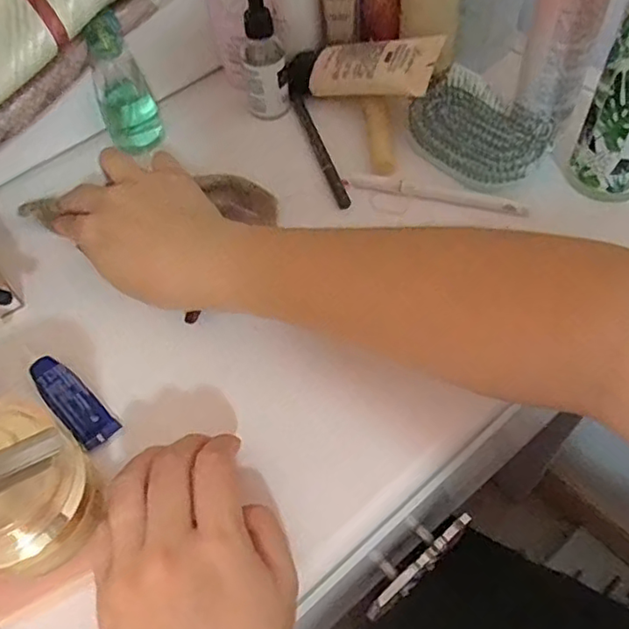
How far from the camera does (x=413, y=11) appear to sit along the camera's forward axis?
45.7 cm

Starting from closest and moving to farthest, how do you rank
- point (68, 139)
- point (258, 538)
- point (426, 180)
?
1. point (258, 538)
2. point (426, 180)
3. point (68, 139)

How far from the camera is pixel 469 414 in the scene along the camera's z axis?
307mm

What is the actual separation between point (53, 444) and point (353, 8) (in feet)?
1.262

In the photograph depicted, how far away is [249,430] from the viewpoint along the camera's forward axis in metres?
0.345

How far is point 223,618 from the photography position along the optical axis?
0.836 feet

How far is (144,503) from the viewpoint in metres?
0.279

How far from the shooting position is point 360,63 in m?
0.450

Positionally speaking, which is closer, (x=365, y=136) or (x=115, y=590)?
(x=115, y=590)

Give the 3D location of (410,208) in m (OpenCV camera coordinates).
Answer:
(0.067, -0.073, 0.426)

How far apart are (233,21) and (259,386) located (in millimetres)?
271

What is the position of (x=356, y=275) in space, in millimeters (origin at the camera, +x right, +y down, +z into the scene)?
(20, -19, 299)

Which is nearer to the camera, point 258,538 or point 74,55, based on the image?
point 258,538

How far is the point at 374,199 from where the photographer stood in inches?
17.04

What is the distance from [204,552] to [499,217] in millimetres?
284

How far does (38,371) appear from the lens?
0.364 metres

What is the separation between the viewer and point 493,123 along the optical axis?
0.440 m

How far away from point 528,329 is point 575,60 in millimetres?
230

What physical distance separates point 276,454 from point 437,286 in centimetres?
13.0

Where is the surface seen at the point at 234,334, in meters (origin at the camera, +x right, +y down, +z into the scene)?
(-0.049, 0.012, 0.374)

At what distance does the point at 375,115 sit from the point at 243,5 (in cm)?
12.1

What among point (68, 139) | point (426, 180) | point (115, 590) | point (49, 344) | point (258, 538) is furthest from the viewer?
point (68, 139)

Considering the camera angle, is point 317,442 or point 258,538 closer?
point 258,538
